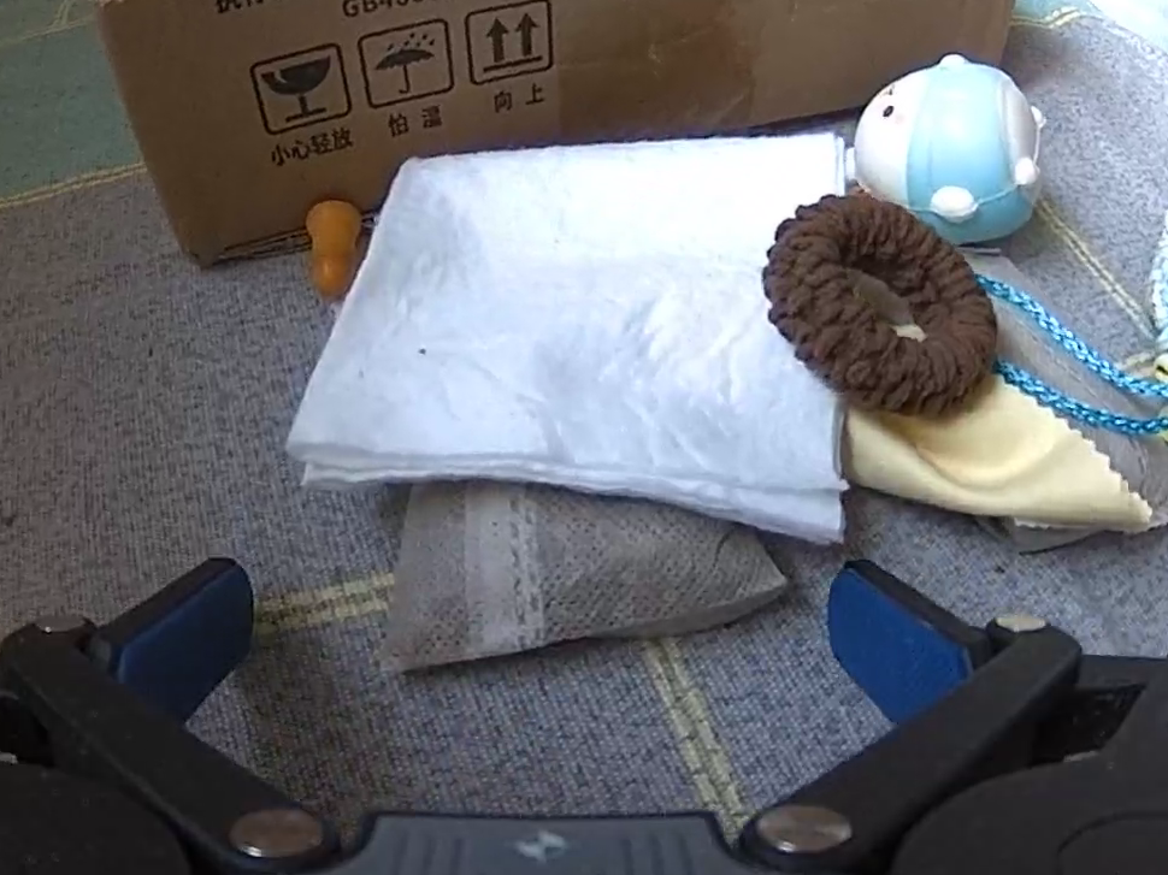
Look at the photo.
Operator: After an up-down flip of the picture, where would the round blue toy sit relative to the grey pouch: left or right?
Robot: Right
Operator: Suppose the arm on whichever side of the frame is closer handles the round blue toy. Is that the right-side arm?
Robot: Yes
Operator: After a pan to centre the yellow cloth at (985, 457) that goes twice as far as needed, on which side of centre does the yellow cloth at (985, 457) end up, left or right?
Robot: Left
